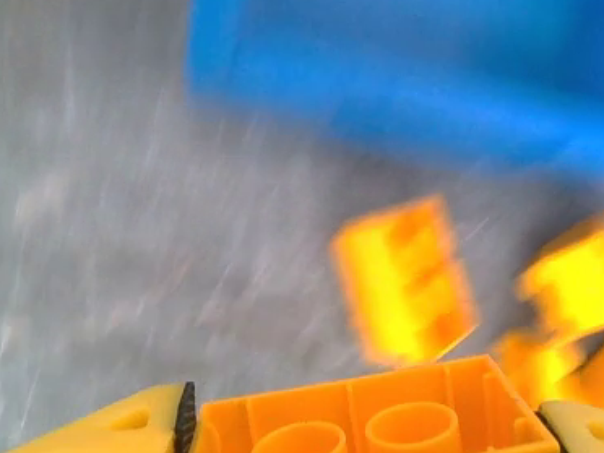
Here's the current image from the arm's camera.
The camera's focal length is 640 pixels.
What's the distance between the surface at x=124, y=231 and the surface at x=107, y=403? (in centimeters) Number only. 5.6
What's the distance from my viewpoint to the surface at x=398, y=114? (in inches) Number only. 7.0
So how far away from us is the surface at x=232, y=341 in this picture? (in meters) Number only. 0.222
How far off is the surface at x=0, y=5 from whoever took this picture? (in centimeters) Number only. 21.8
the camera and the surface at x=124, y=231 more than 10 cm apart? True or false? true
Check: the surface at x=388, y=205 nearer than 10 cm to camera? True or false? false
